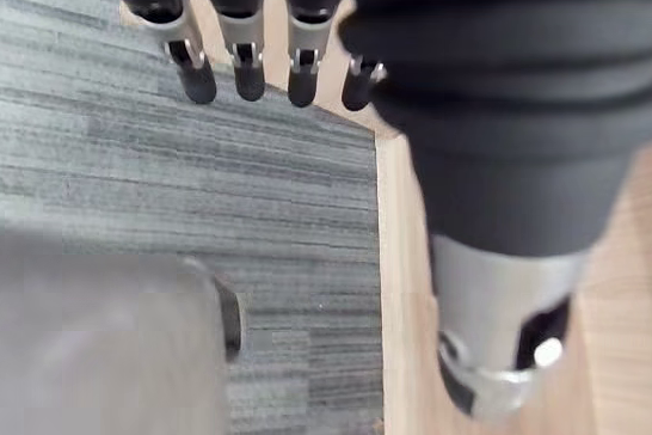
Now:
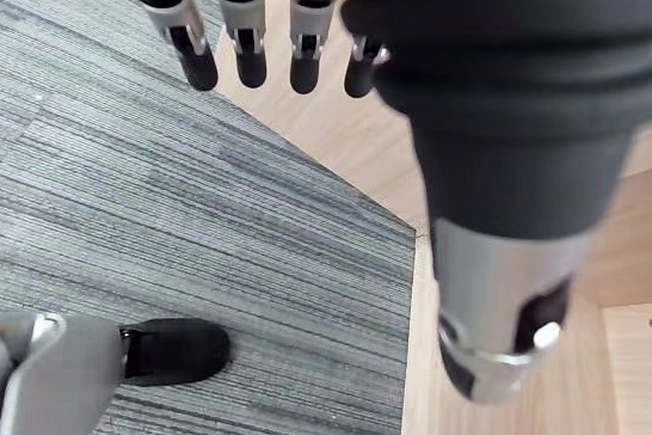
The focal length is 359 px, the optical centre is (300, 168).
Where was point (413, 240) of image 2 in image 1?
[373, 141]
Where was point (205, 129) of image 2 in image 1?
[137, 67]
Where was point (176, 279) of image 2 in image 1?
[146, 221]
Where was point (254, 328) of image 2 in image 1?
[234, 248]
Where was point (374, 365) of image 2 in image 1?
[350, 257]
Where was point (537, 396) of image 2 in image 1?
hidden
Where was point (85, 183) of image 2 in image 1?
[23, 147]
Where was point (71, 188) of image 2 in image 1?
[10, 155]
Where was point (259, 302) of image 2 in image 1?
[233, 226]
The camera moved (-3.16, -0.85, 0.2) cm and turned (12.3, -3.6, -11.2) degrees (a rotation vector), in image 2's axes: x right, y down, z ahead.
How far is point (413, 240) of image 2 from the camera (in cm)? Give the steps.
In image 1: (373, 141)
Lens distortion: small
Without the rotation = (373, 141) rotated by (-12.3, 3.6, 11.2) degrees = (394, 236)
Shift in x = 394 - 413 = -19 px
Pixels from centre = 394 - 300 = 94 px
Depth = (focal length * move right - pixels from centre * move ahead) / shift = (359 * (-3.16) - 94 * 0.2) / (-19) = (-1134.44 - 18.8) / (-19) = -1153.24 / (-19) = 60.7 cm
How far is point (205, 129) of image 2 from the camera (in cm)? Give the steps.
In image 1: (137, 67)
Lens distortion: small
Without the rotation = (137, 67) rotated by (-12.3, 3.6, 11.2) degrees = (184, 122)
Shift in x = 184 - 205 = -21 px
Pixels from centre = 184 - 300 = -116 px
Depth = (focal length * move right - pixels from centre * move ahead) / shift = (359 * (-3.16) - (-116) * 0.2) / (-21) = (-1134.44 - (-23.2)) / (-21) = -1111.24 / (-21) = 52.9 cm
